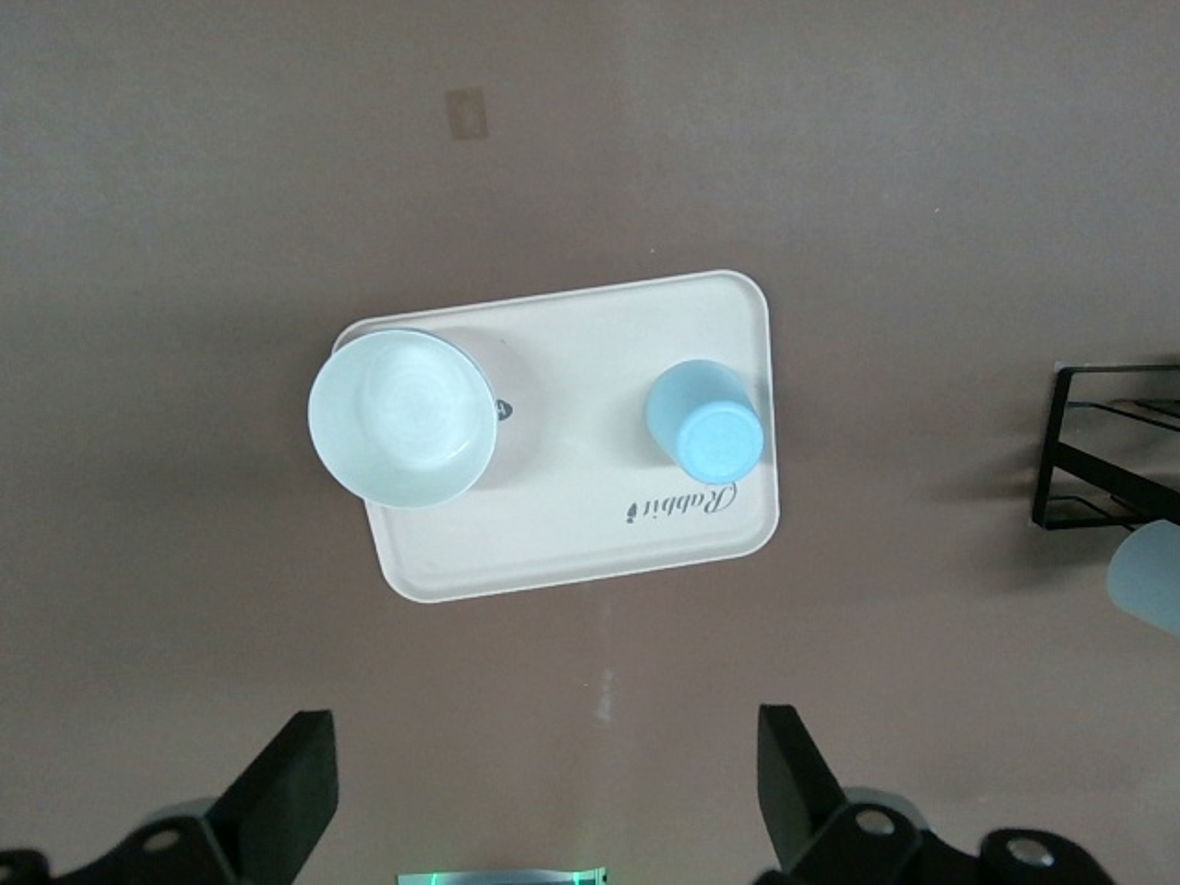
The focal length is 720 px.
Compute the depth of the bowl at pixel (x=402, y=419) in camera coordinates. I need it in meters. approximately 0.502m
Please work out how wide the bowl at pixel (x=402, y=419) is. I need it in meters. approximately 0.120m
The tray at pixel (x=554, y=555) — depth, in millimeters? approximately 560mm
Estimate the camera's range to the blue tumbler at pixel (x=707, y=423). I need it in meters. approximately 0.444m
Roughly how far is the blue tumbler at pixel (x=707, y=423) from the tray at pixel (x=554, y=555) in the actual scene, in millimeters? approximately 183mm
